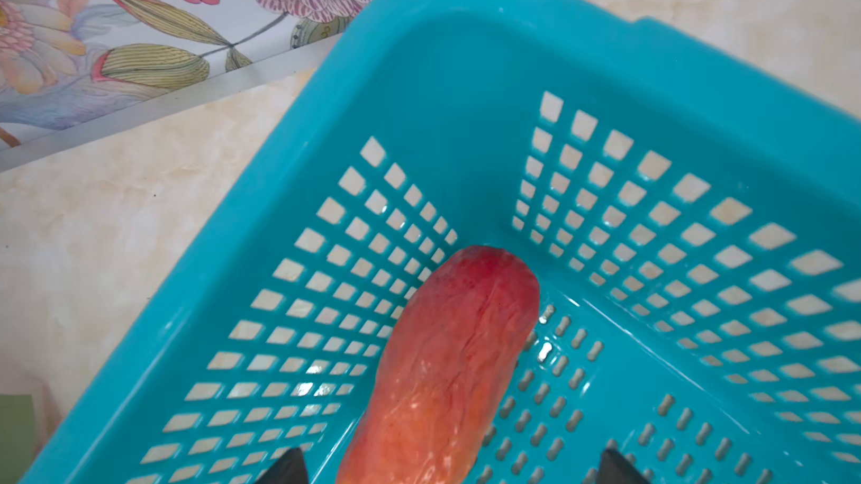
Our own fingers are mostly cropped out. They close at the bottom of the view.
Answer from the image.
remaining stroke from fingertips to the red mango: 35 mm.
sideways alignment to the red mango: 7 mm to the left.
